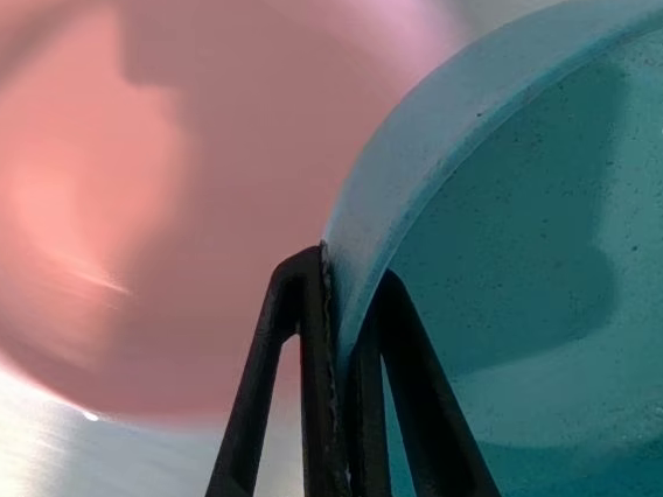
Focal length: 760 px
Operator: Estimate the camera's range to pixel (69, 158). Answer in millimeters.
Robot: 252 millimeters
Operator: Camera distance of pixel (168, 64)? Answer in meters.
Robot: 0.260 meters
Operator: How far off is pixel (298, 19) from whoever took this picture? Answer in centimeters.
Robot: 26.9 centimeters
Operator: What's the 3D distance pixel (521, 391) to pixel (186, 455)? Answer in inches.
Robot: 6.2 inches
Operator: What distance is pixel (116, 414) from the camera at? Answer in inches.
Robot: 10.2 inches
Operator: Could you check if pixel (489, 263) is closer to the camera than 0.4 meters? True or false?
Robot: true
